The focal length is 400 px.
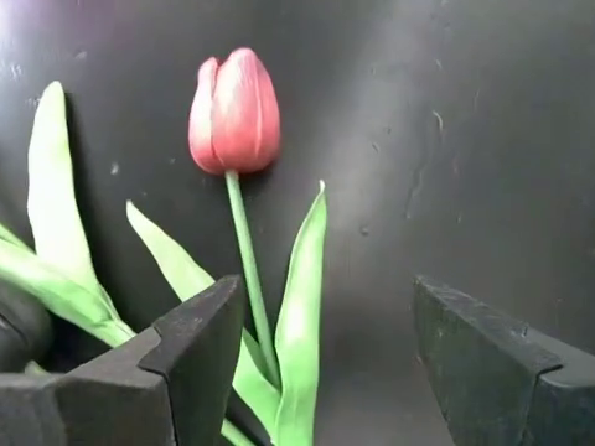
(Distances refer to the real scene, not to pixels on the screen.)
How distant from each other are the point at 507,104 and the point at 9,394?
0.677 feet

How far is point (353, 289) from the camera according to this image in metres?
0.164

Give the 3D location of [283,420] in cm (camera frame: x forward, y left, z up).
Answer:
(14.2, 0.5, -7.0)

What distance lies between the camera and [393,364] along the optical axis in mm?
158

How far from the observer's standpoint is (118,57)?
0.182 metres

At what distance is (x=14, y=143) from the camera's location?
0.561ft

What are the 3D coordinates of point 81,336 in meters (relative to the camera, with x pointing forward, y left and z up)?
(0.153, 0.083, -0.044)

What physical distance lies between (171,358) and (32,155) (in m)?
0.138

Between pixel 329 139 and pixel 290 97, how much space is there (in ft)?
0.086

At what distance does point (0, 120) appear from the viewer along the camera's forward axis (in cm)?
17.3

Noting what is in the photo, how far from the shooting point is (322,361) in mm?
157

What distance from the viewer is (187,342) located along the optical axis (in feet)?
0.221

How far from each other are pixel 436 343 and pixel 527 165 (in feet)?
0.413

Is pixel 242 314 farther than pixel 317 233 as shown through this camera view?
No

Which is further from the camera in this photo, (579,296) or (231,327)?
(579,296)

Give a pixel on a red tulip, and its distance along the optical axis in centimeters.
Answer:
[233,113], 14.5 centimeters

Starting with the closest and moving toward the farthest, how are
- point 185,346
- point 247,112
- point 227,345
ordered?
point 185,346 < point 227,345 < point 247,112

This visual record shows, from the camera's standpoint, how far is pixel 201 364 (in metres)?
0.070
